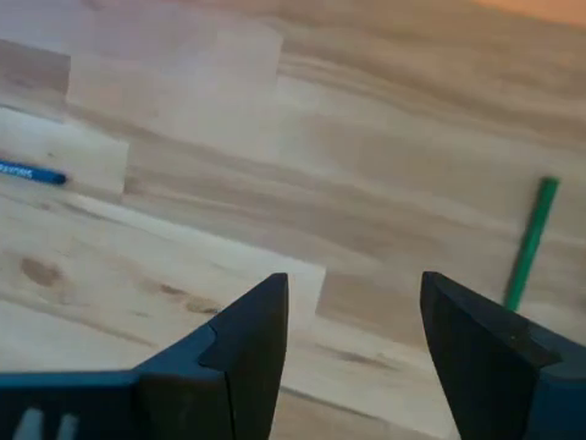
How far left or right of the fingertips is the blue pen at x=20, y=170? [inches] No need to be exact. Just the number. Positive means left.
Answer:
+9
